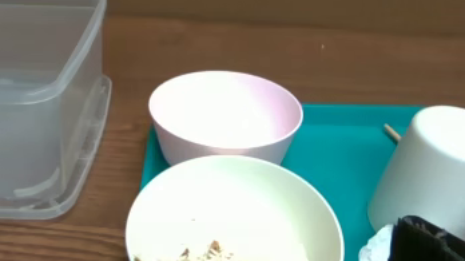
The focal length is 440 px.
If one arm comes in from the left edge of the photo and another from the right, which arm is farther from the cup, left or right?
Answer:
left
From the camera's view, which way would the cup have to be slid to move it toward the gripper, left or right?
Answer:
left
